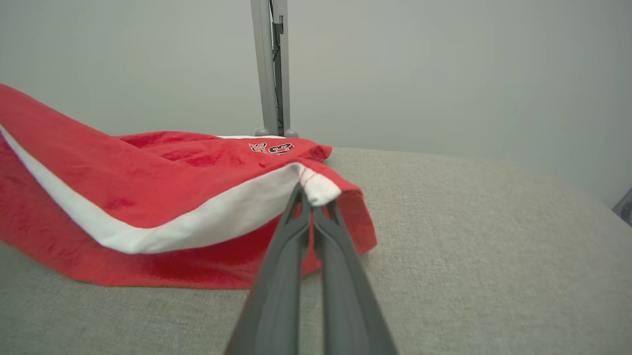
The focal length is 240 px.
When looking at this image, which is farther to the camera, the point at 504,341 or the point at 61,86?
the point at 61,86

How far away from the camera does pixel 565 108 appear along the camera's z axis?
1.691 feet

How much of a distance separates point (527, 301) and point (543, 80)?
0.562 m

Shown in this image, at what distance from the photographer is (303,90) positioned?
0.576 m

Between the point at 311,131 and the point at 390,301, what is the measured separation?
20.57 inches

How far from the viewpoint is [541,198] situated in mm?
251

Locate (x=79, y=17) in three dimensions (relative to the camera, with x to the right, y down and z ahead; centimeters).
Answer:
(-53.6, -35.7, 51.7)

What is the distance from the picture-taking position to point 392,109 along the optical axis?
0.573 metres

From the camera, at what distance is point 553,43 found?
1.486 feet

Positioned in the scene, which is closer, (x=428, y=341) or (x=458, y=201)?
(x=428, y=341)

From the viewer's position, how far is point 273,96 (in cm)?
59.2

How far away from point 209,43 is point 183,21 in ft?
0.214

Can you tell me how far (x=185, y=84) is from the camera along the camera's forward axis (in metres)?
0.585

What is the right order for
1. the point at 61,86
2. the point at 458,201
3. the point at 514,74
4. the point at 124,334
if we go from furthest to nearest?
the point at 61,86 > the point at 514,74 > the point at 458,201 > the point at 124,334

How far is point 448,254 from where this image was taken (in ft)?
0.605

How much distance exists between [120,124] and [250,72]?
16.68 inches

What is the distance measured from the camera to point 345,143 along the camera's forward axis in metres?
0.642

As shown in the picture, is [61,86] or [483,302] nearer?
[483,302]

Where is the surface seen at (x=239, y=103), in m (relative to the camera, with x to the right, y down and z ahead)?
(-0.185, -0.178, 0.601)

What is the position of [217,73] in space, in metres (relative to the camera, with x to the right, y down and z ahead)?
(-0.228, -0.237, 0.565)

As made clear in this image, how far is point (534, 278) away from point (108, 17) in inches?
32.59

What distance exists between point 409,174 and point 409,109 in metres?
0.349

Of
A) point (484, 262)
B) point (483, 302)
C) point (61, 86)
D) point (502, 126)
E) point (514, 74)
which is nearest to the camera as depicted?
point (483, 302)
